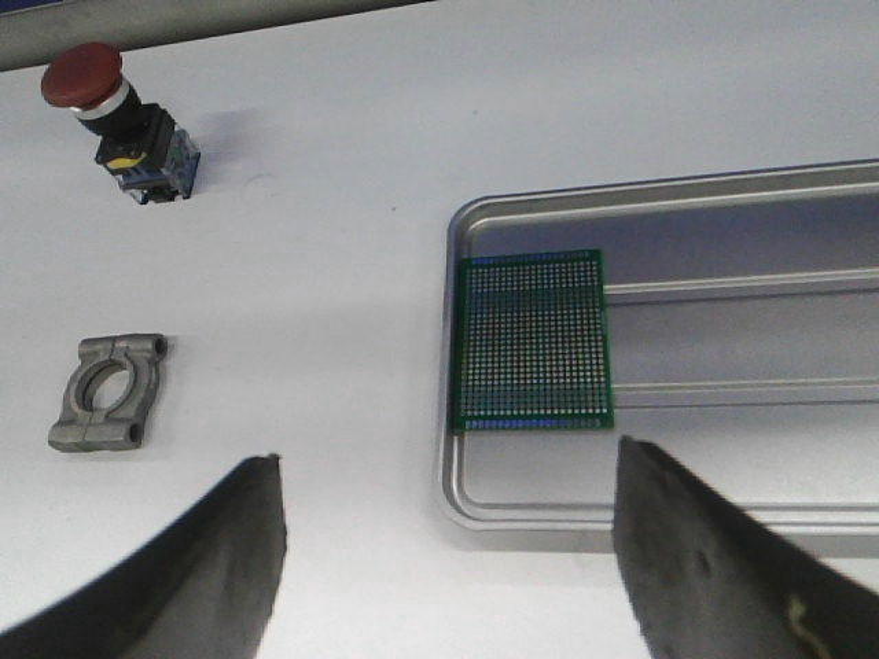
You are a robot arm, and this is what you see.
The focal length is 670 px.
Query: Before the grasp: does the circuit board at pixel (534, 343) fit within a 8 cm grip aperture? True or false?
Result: true
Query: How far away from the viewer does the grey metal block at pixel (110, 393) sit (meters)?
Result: roughly 0.304 m
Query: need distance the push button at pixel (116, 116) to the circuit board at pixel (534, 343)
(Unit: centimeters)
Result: roughly 21.8 cm
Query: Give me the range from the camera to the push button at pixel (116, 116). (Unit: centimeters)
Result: roughly 31.5 cm
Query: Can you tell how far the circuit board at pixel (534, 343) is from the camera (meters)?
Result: roughly 0.271 m
